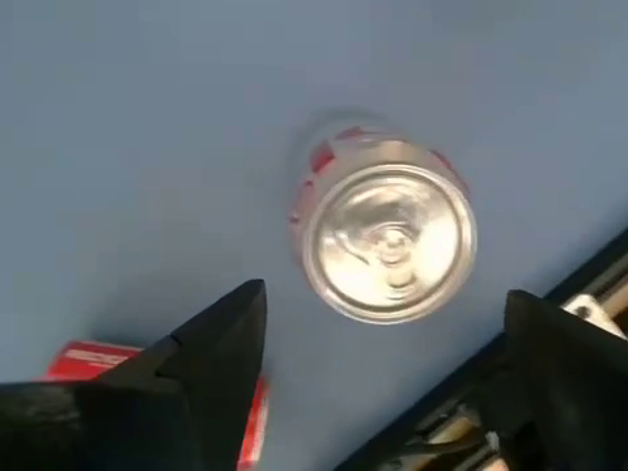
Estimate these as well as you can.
Q: If the gripper moves 5 cm in the direction it points, is it still short of the silver canned beverage, or not? Return a boolean.
A: False
Q: What's the gripper-frame vertical offset between the gripper's line and the silver canned beverage? Round it.
A: Relative to where the jaws point in the wrist view, the silver canned beverage is 2 cm up.
